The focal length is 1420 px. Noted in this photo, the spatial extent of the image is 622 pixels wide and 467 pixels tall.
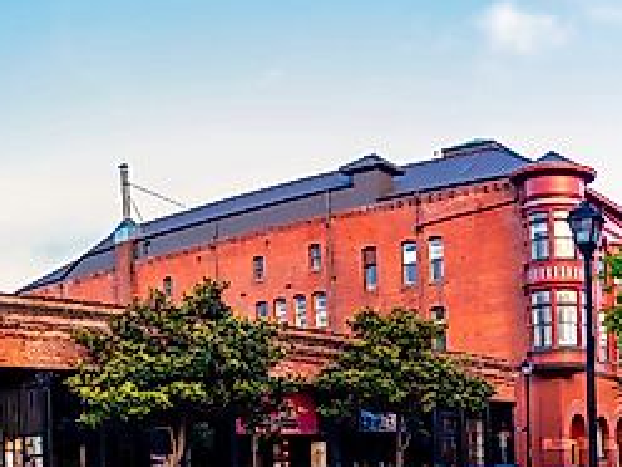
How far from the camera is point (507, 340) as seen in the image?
192 ft

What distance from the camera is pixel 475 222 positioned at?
59886 mm

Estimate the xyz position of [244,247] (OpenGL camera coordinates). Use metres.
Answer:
(-3.28, -0.71, -69.17)

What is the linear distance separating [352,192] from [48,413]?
3459 centimetres

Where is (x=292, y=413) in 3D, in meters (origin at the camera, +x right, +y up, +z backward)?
(-0.54, -5.00, -39.28)

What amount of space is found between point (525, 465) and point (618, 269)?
3299 centimetres

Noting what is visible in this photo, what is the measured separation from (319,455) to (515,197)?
20.3 m

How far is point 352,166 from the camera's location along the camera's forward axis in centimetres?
6553

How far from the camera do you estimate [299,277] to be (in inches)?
2617

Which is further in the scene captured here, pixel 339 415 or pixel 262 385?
pixel 339 415

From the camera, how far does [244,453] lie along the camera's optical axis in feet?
126

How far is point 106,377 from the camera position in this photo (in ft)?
101

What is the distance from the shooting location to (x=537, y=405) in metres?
58.4

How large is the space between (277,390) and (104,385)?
4.49m

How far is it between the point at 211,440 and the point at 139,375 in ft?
19.1

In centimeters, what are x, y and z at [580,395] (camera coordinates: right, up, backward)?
(1117, -676, -5927)

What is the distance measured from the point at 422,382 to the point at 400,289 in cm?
2136

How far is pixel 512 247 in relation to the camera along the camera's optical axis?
58390 millimetres

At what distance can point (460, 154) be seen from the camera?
65.3 metres
